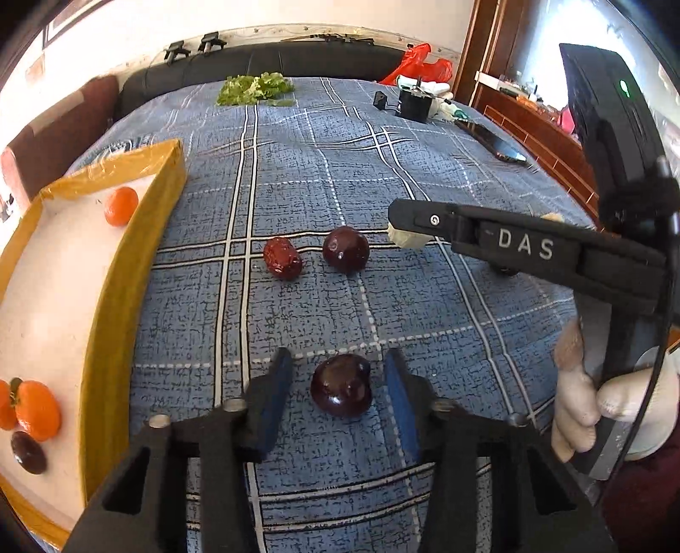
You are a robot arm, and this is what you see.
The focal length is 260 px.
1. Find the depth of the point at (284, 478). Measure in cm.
9.0 cm
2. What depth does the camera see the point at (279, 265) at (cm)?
14.4 cm
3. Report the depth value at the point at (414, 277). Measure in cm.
16.8 cm
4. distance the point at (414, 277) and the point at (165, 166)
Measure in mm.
206 mm
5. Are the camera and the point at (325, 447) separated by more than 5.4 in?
no
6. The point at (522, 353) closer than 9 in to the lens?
yes
